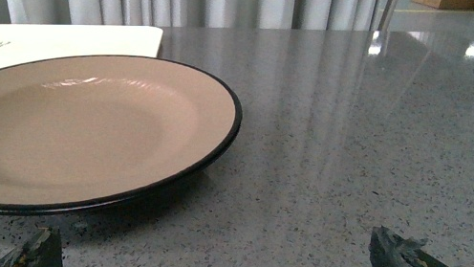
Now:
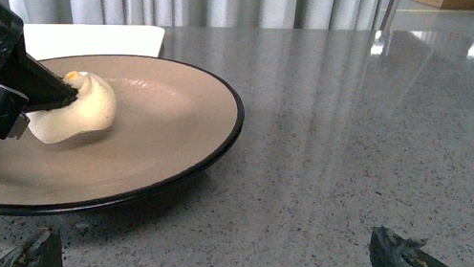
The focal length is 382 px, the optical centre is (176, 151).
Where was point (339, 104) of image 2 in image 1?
[337, 104]
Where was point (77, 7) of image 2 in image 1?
[76, 7]
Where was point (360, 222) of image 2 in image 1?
[357, 222]
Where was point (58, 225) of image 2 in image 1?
[57, 225]
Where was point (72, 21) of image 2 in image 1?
[70, 22]
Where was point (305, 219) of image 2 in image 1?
[302, 219]
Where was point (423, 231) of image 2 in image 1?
[419, 230]
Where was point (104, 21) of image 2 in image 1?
[103, 22]
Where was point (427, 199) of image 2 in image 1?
[424, 199]
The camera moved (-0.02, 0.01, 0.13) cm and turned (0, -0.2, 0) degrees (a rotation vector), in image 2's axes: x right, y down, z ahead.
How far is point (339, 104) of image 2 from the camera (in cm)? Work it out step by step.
Match in image 1: (337, 104)
Lens distortion: small
With the camera's turn undone = (337, 104) rotated by (0, 0.2, 0) degrees = (339, 104)
Disparity in x = 339 - 339 = 0 px, too small to triangulate
Estimated depth: about 38.9 cm
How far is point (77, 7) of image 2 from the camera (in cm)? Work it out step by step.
Match in image 1: (76, 7)
Lens distortion: small
With the camera's turn undone = (76, 7) rotated by (0, 0.2, 0) degrees = (77, 7)
Disparity in x = 77 - 77 = 0 px, too small to triangulate
Estimated depth: about 65.5 cm
